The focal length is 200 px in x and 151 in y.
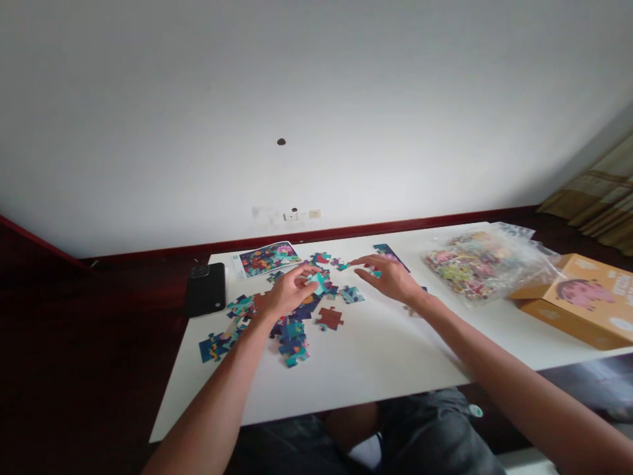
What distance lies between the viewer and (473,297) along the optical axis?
0.444 metres

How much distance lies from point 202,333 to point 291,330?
18.1cm

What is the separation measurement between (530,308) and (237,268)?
2.160 feet

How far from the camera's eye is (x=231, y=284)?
1.678ft

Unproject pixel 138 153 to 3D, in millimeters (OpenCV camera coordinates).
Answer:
(-1013, -627, 1120)

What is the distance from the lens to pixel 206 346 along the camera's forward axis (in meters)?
0.386

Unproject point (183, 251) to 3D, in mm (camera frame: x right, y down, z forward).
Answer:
(-1264, 176, 1903)

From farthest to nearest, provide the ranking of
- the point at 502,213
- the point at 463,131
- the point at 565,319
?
the point at 502,213
the point at 463,131
the point at 565,319

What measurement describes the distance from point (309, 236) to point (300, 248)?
1.062 m

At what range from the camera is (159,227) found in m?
1.471

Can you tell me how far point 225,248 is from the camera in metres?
1.785

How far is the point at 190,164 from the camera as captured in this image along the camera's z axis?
3.858 ft

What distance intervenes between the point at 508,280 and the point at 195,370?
2.122 feet

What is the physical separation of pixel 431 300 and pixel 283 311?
0.855 feet

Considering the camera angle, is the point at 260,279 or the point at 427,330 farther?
the point at 260,279

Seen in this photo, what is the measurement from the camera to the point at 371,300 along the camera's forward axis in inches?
17.93

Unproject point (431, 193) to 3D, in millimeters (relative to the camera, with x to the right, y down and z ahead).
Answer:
(808, -404, 1455)

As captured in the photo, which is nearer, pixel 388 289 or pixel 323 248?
pixel 388 289

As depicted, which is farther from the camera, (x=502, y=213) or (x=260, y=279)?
(x=502, y=213)

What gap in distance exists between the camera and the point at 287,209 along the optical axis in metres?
1.420

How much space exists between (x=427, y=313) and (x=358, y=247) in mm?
292

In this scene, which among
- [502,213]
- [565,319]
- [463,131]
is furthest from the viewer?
[502,213]

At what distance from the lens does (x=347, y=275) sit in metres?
0.516
